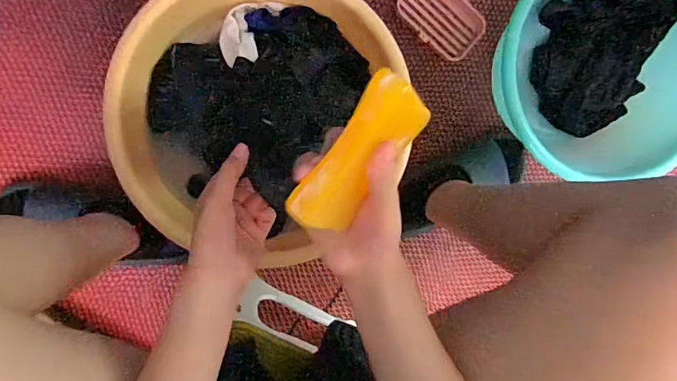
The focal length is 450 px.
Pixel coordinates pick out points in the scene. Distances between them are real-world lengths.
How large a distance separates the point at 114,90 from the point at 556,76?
638 millimetres

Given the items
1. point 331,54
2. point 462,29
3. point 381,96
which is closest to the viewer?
point 381,96

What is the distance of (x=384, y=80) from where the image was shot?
256 millimetres

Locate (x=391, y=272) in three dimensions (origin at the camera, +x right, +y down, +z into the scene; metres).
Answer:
(0.037, 0.057, 0.325)

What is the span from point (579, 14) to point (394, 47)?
314 mm

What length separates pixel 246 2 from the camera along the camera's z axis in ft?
1.91

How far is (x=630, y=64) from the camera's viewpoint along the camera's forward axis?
68.1cm

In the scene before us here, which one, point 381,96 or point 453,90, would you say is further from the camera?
point 453,90

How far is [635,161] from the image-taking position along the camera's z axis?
2.246ft

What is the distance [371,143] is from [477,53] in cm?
49.0

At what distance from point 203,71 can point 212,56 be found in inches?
0.91

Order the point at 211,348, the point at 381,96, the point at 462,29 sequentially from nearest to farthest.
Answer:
the point at 381,96 < the point at 211,348 < the point at 462,29

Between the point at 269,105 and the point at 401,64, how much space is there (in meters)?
0.18

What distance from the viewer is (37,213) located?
0.59 meters

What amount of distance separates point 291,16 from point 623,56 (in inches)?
19.73

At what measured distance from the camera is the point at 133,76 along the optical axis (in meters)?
0.53

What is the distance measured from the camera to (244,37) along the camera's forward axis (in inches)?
22.84

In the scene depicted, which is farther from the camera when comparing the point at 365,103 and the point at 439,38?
the point at 439,38

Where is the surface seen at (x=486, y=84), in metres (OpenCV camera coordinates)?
(0.224, -0.163, 0.686)

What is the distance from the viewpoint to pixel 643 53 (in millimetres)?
668

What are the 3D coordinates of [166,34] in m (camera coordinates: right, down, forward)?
(-0.211, -0.192, 0.546)

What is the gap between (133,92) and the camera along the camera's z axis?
0.54m

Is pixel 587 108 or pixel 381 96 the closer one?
pixel 381 96
